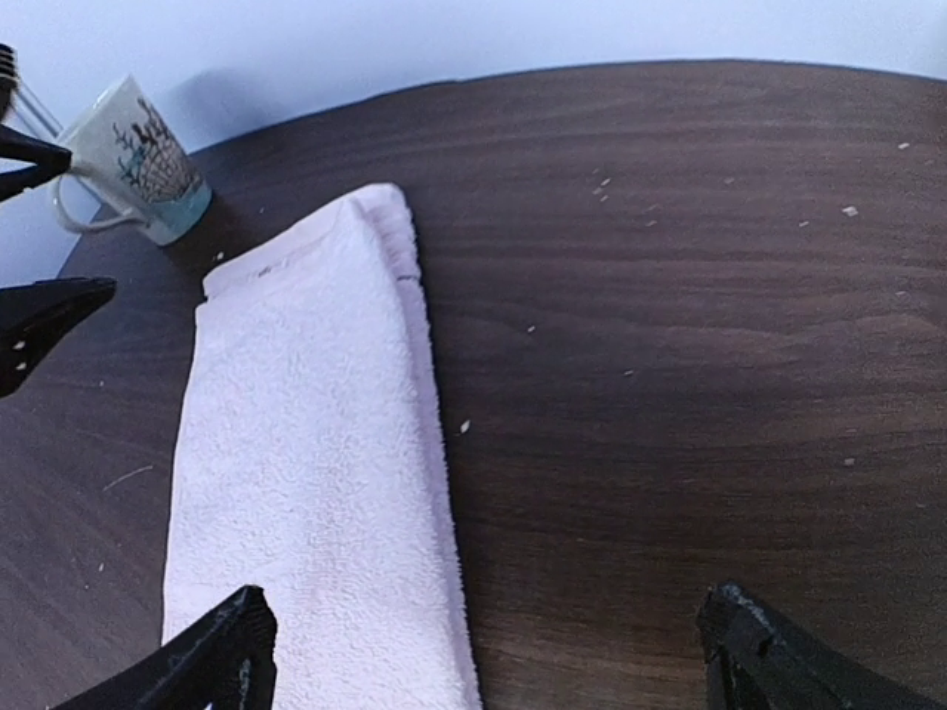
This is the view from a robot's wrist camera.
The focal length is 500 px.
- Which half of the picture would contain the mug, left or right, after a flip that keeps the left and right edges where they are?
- left
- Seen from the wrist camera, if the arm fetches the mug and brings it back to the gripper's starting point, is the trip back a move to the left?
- no
